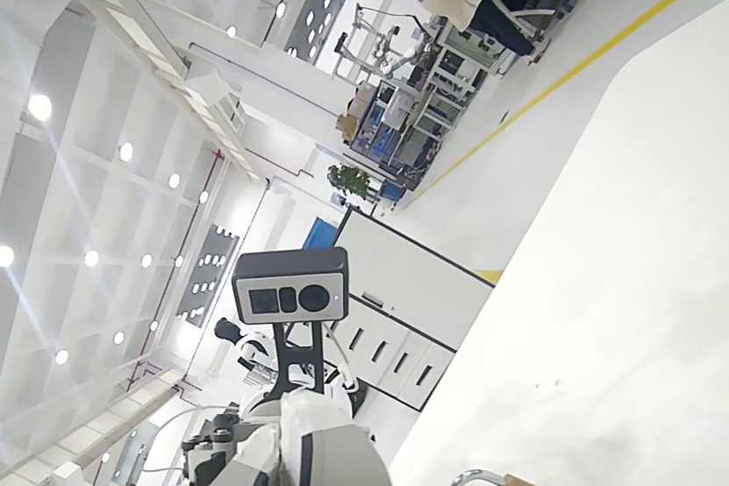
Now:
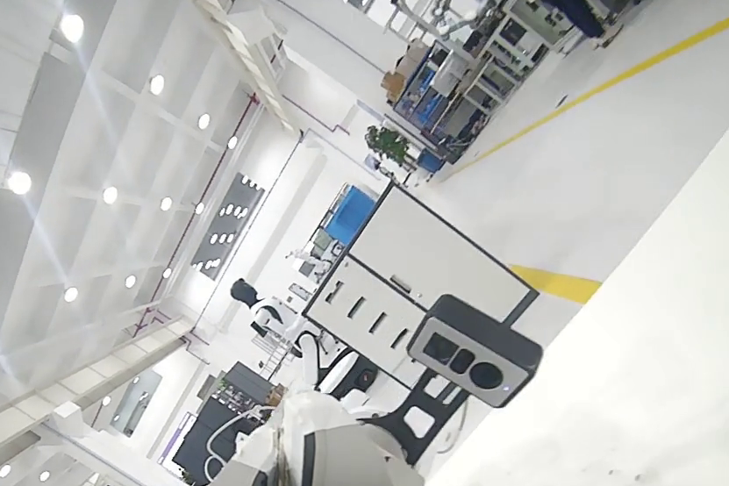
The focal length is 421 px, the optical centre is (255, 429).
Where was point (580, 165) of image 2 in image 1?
[527, 171]
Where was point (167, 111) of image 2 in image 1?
[138, 175]
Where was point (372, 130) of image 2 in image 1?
[333, 169]
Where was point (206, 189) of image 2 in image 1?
[183, 243]
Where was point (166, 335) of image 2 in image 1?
[158, 386]
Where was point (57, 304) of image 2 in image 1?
[49, 368]
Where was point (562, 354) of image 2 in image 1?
[501, 307]
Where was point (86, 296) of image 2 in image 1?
[76, 356]
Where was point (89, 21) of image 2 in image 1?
[56, 100]
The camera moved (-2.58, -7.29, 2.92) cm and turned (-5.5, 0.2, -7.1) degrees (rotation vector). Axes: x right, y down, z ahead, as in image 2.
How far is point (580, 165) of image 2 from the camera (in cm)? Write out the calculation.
Same point in image 1: (527, 171)
Lens distortion: too large to triangulate
Estimated depth ≈ 256.5 cm
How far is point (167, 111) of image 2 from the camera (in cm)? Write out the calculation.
Same point in image 1: (138, 175)
Lens distortion: too large to triangulate
Estimated depth ≈ 461.1 cm
